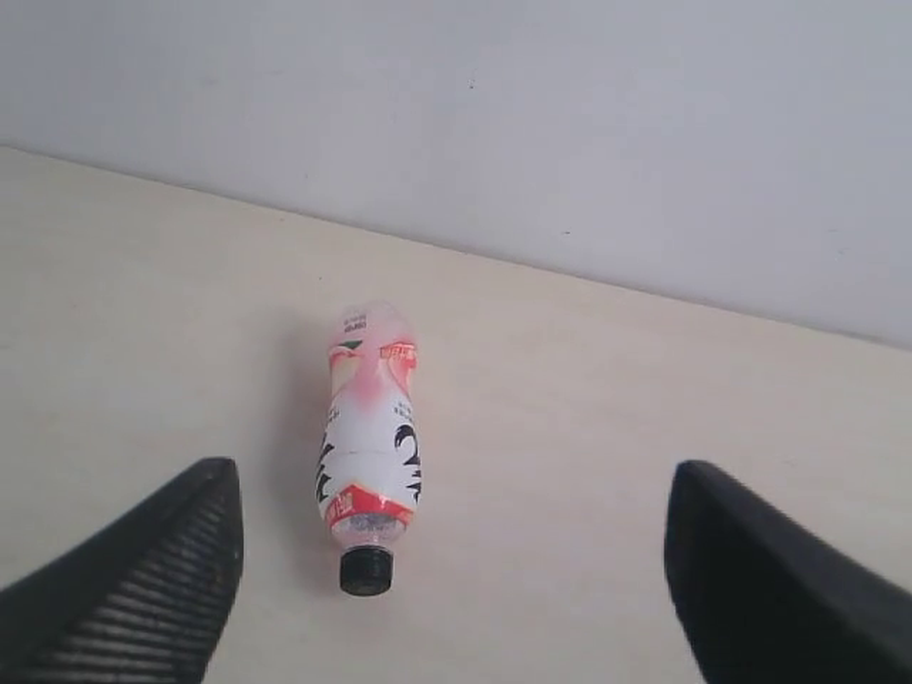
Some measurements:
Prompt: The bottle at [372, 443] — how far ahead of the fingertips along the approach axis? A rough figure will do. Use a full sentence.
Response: Moving straight along its axis, the tool tip reaches the level of the bottle at [372, 443] after 29cm.

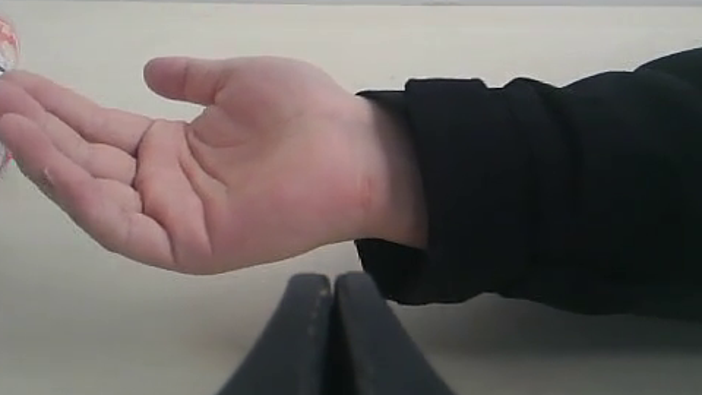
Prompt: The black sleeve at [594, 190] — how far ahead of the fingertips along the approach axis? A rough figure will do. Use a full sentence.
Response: Moving straight along its axis, the tool tip reaches the level of the black sleeve at [594, 190] after 13cm.

